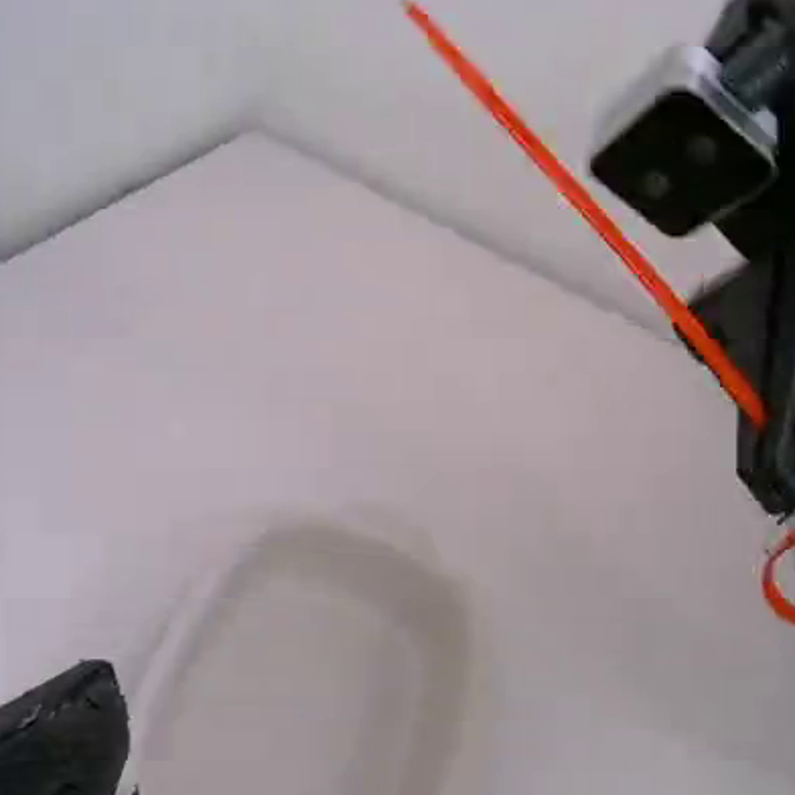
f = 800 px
**Measured only along the gripper's pointing direction, how far away from the fingertips is the translucent white oblong plastic dish @ (305,718), in mm? Roughly is fine.**
214 millimeters

**Work out how far left or right the translucent white oblong plastic dish @ (305,718) is from the claw. Give it in mm. Roughly is fine.**
Left: 102 millimeters

**Hand frame: the translucent white oblong plastic dish @ (305,718)'s up/down offset from the tool axis, in mm? Roughly is fine.**
Down: 236 millimeters

